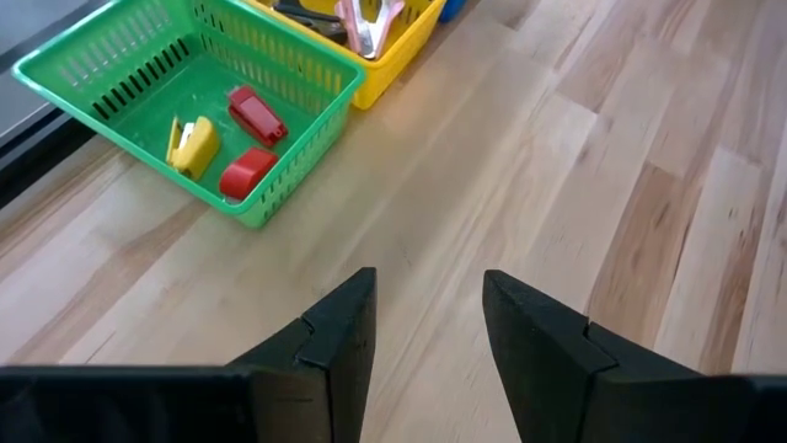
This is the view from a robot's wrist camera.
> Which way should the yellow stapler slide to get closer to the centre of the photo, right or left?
Right.
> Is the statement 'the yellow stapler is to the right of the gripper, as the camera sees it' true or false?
False.
